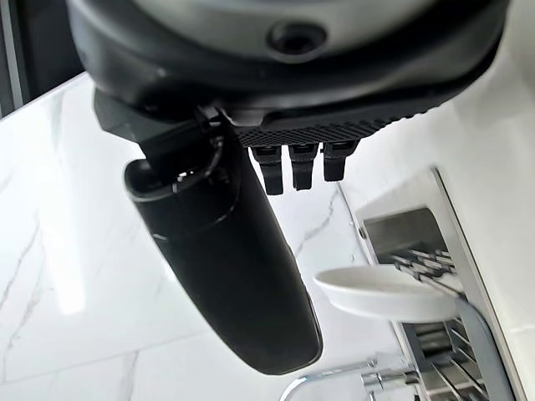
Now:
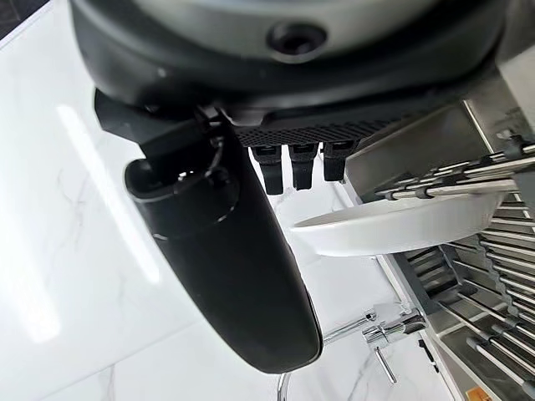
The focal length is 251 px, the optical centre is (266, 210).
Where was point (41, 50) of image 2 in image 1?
hidden
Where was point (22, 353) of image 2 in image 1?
[65, 326]
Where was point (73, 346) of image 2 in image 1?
[109, 328]
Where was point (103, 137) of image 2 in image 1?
hidden
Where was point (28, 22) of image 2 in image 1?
hidden
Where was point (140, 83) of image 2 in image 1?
on the gripper
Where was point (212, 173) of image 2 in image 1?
on the gripper
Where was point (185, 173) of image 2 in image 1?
on the gripper
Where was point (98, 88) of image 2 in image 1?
on the gripper
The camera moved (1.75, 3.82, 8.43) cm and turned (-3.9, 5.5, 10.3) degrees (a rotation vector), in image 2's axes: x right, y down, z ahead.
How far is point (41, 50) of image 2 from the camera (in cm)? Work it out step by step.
Match in image 1: hidden, so can't triangulate
Estimated depth ~ 58.4 cm
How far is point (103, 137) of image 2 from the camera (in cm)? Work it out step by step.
Match in image 1: hidden, so can't triangulate
Estimated depth ~ 58.0 cm
